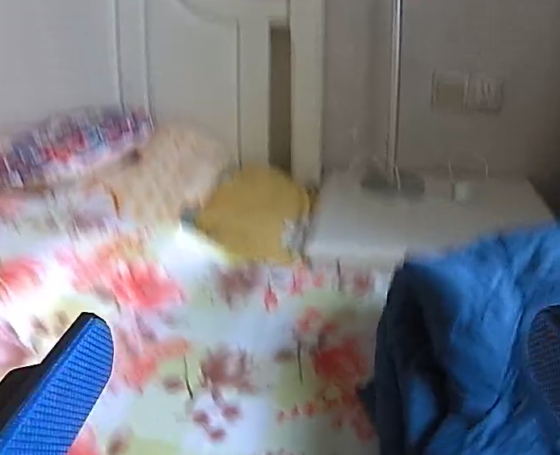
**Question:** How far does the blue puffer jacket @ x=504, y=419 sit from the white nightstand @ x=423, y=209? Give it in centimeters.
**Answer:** 78.9 cm.

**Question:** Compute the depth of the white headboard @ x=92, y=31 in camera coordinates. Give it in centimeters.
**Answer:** 113.6 cm.

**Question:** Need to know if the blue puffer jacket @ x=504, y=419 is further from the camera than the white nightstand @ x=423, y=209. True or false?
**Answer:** False.

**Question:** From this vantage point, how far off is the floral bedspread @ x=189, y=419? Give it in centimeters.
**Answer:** 36.0 cm.

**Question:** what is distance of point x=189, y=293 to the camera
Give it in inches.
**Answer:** 19.9 in.

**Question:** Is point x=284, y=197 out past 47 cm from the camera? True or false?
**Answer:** True.

